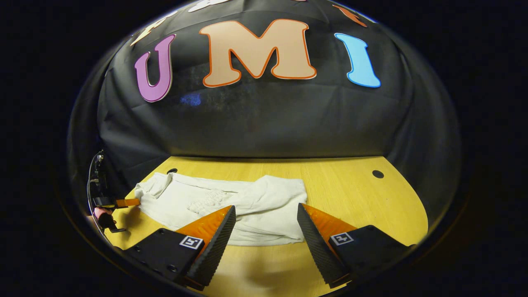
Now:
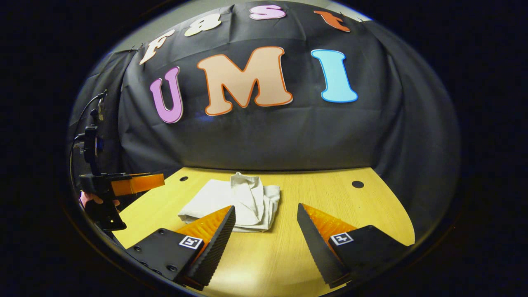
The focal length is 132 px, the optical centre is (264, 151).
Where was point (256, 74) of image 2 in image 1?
[275, 42]
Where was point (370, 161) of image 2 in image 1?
[384, 150]
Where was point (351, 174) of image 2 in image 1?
[369, 163]
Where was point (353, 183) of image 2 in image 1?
[373, 172]
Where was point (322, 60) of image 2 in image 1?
[346, 43]
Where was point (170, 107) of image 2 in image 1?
[155, 82]
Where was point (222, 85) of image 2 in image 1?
[231, 50]
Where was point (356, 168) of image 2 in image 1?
[371, 156]
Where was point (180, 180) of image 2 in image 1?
[168, 173]
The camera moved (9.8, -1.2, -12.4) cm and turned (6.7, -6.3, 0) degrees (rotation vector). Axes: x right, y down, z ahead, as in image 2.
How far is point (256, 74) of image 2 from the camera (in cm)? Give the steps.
In image 1: (275, 42)
Lens distortion: too large to triangulate
Depth ~ 43.2 cm
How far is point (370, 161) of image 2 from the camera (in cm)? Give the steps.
In image 1: (384, 150)
Lens distortion: too large to triangulate
Depth ~ 50.8 cm
